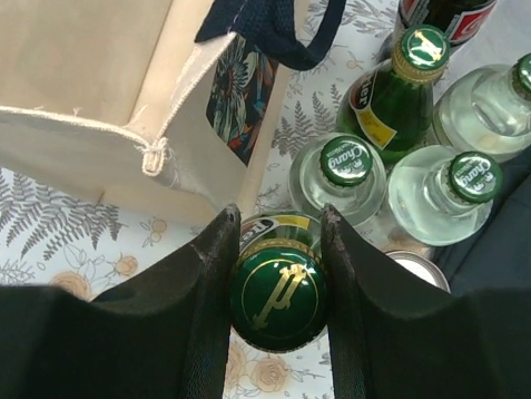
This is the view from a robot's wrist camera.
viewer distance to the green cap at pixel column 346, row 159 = 22.8cm.
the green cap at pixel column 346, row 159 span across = 2.7cm.
